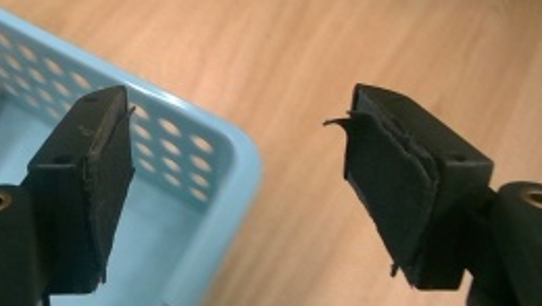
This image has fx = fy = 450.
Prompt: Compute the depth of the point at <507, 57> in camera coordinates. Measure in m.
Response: approx. 0.314 metres

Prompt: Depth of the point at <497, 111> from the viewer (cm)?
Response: approx. 29.2 centimetres

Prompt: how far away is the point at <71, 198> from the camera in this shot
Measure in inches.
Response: approx. 2.9 inches

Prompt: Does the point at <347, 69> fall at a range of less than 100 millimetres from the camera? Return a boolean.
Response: false

